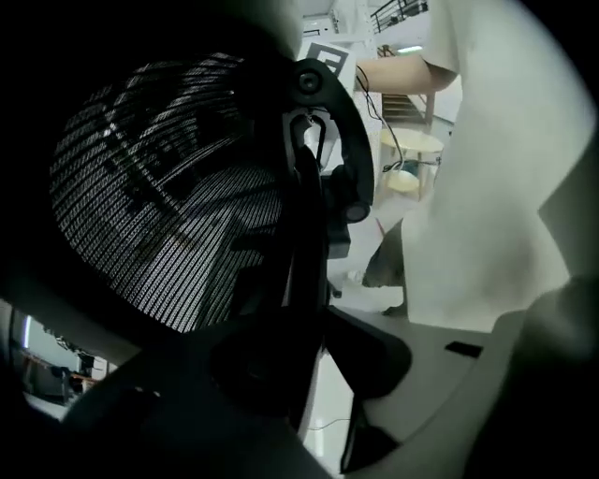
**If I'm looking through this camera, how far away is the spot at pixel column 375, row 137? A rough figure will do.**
The spot at pixel column 375, row 137 sits about 985 millimeters away.

